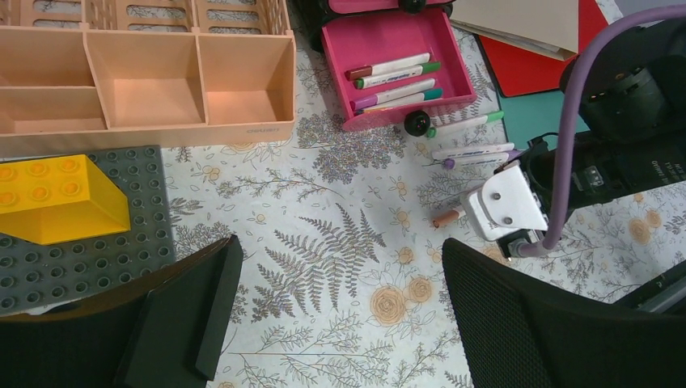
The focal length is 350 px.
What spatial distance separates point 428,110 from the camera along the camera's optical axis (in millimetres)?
412

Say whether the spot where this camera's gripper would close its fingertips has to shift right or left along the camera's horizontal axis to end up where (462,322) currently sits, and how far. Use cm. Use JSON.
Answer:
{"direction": "right", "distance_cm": 4.4}

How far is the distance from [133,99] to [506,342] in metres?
0.359

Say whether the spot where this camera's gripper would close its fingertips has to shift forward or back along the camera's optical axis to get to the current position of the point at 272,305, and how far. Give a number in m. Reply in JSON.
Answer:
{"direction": "forward", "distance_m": 0.182}

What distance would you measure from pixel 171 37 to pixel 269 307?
0.251 metres

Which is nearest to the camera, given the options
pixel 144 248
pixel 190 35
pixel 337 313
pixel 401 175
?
pixel 190 35

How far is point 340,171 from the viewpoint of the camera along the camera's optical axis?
0.389m

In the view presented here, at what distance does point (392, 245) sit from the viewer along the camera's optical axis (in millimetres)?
383

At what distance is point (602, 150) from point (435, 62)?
0.240 m

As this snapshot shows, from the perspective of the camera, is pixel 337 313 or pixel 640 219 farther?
pixel 640 219

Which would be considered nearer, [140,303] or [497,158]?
[140,303]

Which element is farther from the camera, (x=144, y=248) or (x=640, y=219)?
(x=640, y=219)

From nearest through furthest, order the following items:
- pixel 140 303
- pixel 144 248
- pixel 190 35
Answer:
pixel 140 303 → pixel 190 35 → pixel 144 248

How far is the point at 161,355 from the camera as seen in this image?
0.085m

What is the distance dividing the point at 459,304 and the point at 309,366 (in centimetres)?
24.6

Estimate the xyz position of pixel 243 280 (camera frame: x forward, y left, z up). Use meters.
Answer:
(0.330, 0.096, -0.079)

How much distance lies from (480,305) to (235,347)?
27.0 cm

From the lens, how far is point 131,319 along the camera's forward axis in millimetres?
73

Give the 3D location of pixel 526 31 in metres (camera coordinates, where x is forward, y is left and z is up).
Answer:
(0.490, -0.258, 0.237)

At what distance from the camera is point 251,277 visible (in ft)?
1.091

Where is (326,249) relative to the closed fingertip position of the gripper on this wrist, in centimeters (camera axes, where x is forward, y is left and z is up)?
(21.2, 1.7, -3.5)

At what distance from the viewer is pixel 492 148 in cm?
45.1

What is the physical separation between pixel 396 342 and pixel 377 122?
23.9 centimetres

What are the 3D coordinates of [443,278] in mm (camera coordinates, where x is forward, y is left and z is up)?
(389, -111, -90)

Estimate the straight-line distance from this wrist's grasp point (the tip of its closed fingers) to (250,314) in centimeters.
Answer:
21.4

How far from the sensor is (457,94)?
17.43 inches

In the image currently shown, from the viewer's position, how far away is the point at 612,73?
0.213m
